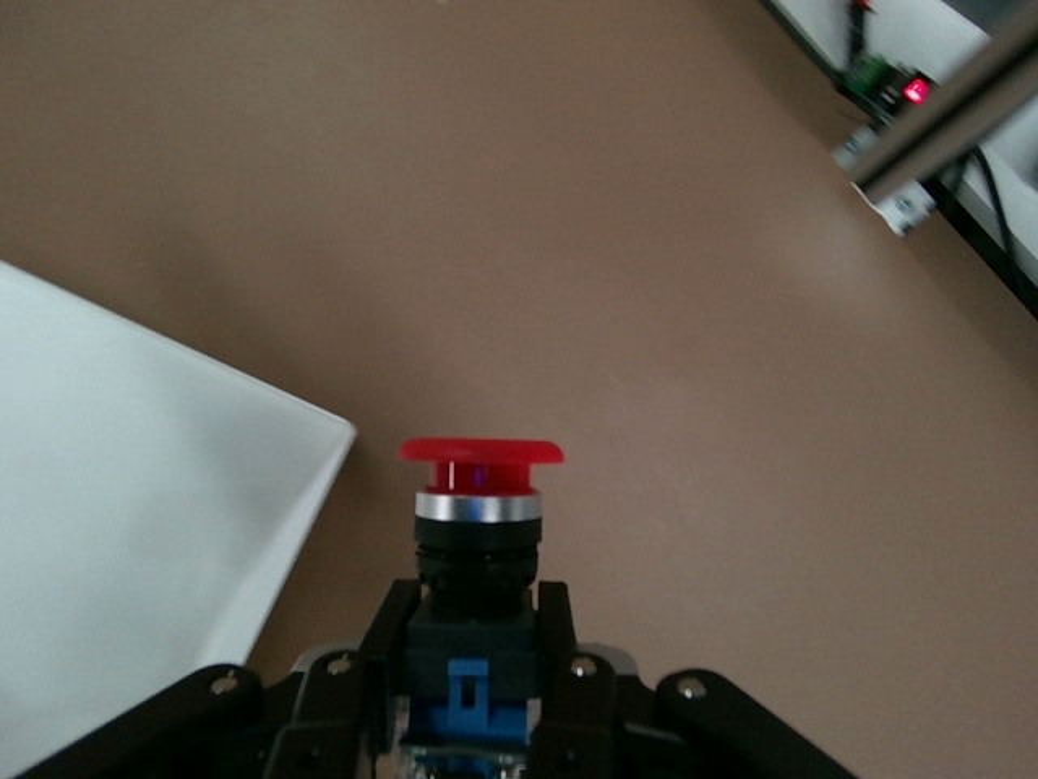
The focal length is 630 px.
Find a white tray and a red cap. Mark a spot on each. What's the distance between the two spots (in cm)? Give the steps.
White tray: at (167, 479), depth ~ 30.9 cm
Red cap: at (471, 466), depth ~ 14.1 cm
Difference across the image ~ 16.7 cm
Depth difference = 30.9 - 14.1 = 16.8 cm
Straight-line distance = sqrt(difference across the image**2 + depth difference**2) = sqrt(16.7**2 + 16.8**2) = 23.7 cm
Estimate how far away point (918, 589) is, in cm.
43.3
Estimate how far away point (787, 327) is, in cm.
45.0
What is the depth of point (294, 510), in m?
0.308
